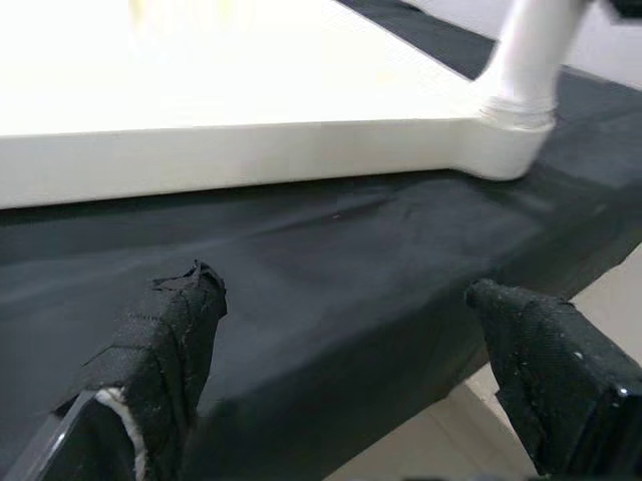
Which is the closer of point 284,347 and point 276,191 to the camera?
point 284,347

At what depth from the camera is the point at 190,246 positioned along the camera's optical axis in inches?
7.25

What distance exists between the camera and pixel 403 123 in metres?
0.229

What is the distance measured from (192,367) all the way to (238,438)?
71 millimetres

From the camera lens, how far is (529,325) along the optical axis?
83mm

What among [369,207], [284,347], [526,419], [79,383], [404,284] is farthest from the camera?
[369,207]

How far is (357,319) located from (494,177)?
0.154m

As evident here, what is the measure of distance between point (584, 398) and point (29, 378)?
14.8cm

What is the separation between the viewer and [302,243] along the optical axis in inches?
7.71

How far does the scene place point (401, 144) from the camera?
238mm

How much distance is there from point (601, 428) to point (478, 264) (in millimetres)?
143

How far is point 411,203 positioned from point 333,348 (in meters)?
0.109

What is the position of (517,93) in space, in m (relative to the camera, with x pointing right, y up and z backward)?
(0.112, 0.087, -0.240)

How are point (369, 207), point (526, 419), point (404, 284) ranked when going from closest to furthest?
point (526, 419), point (404, 284), point (369, 207)

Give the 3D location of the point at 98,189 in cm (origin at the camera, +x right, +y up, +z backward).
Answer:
(-10.9, 2.5, -19.4)

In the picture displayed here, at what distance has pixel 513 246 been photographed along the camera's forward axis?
0.216 m

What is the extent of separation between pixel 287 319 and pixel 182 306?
84mm

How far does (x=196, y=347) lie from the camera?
3.32 inches

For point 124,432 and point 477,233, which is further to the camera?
point 477,233

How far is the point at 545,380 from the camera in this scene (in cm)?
7.6

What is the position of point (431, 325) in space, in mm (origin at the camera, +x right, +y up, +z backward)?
(49, -39, -189)

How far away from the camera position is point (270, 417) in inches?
5.70
